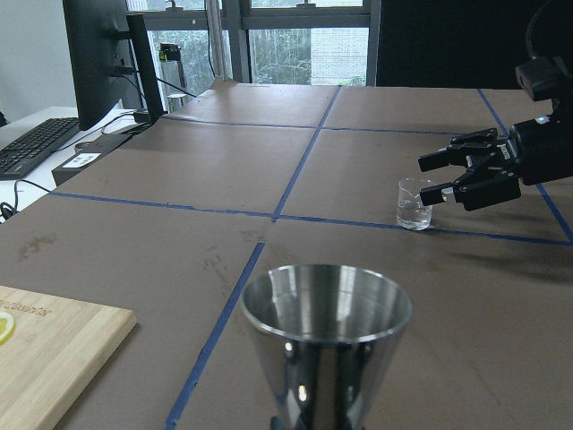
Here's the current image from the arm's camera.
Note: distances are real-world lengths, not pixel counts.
Input: Report the point-to-point distance between point x=20, y=403 and point x=79, y=221.
Output: 33.1 cm.
Input: Depth estimate for point x=380, y=226, please.
Output: 58.2 cm.
Input: Can you tell me which is farther away, point x=244, y=404 or point x=467, y=324?
Output: Point x=467, y=324.
Input: Work out how much farther point x=18, y=135 lies from the camera than point x=20, y=403 does.
Output: 92.5 cm.
Input: From the camera, how far is point x=79, y=221?
Output: 61.8 cm.
